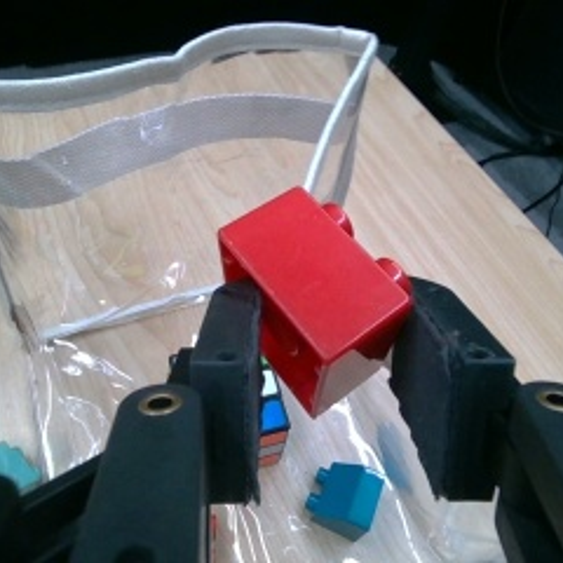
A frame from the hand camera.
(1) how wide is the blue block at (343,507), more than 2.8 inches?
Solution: No
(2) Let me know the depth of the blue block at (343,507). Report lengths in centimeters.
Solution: 27.0 centimeters
